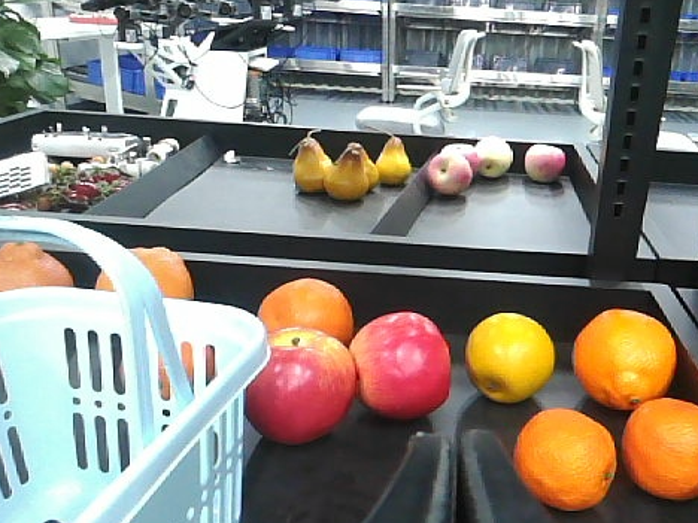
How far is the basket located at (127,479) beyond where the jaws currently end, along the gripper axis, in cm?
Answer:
15.9
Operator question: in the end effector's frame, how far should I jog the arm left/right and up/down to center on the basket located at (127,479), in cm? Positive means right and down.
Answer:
(-13.1, 10.5)
